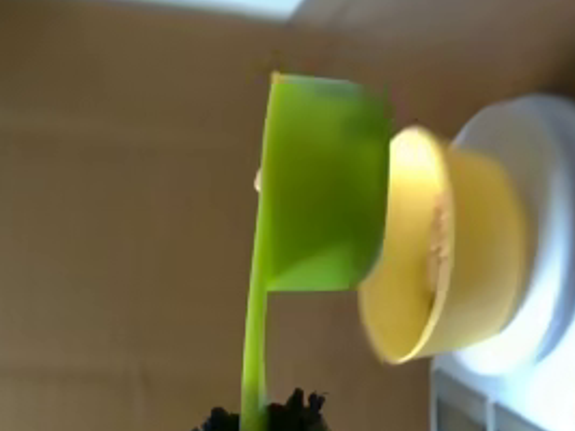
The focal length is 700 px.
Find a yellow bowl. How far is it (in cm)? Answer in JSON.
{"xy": [440, 302], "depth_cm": 31.0}
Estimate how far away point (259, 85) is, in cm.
113.9
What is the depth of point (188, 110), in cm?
112.4
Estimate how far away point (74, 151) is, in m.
1.104
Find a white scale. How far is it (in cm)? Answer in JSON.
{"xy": [526, 388], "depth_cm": 34.0}
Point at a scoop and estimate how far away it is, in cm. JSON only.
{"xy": [324, 154], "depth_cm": 12.2}
